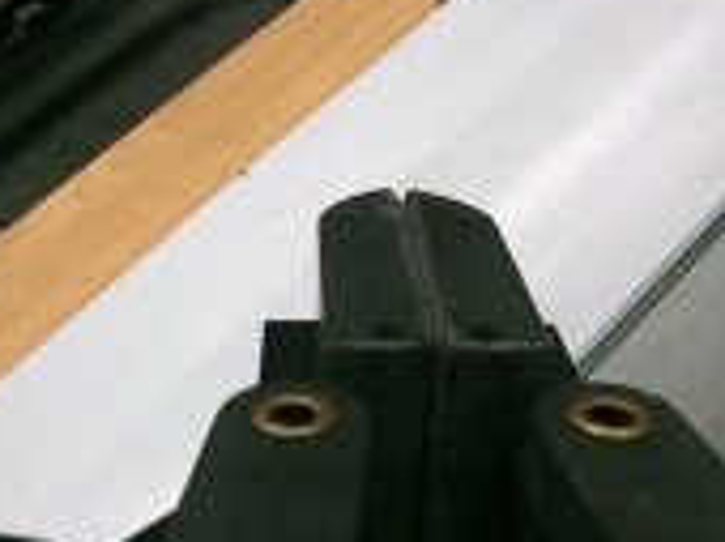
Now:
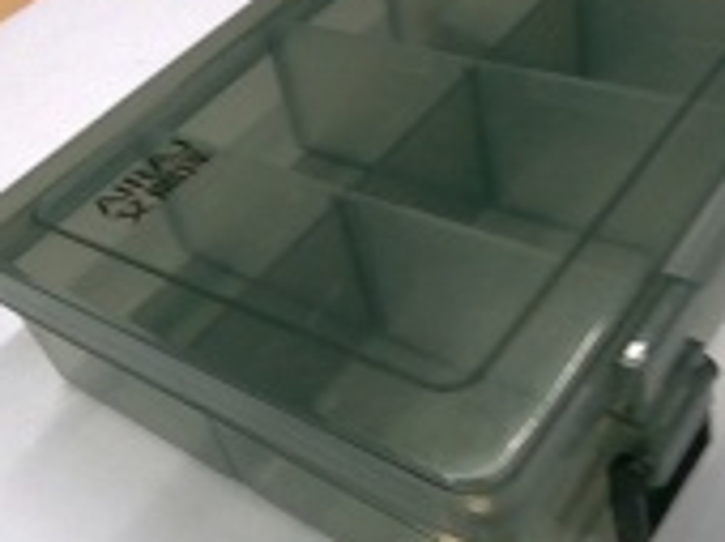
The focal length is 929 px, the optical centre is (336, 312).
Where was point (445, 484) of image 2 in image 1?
out of view
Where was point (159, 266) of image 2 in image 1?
out of view
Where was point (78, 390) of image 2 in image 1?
out of view
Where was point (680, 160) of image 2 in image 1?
out of view
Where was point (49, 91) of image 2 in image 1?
hidden
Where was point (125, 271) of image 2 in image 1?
out of view
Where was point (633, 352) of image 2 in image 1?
out of view
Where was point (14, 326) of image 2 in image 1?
out of view
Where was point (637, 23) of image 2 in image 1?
out of view
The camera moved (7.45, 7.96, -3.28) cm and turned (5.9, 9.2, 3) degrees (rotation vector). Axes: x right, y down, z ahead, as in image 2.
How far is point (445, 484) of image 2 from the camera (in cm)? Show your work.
Match in image 1: out of view, so can't triangulate
Depth by eye ≈ 12.2 cm
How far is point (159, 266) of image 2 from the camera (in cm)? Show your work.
Match in image 1: out of view, so can't triangulate
Depth by eye ≈ 17.0 cm
